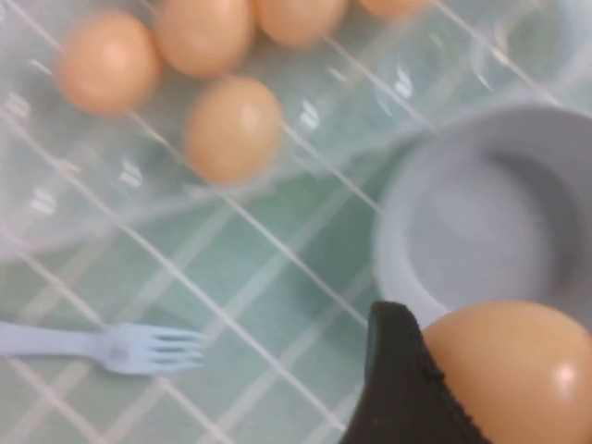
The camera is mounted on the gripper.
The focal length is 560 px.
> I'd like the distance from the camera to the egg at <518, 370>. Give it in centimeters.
10.4 cm
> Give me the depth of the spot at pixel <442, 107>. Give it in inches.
11.0 in
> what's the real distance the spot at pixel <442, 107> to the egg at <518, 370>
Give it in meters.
0.198 m
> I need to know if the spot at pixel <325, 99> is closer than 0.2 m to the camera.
no
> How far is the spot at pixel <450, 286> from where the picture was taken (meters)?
0.278 m
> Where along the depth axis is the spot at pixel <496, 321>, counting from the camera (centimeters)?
11.2 cm
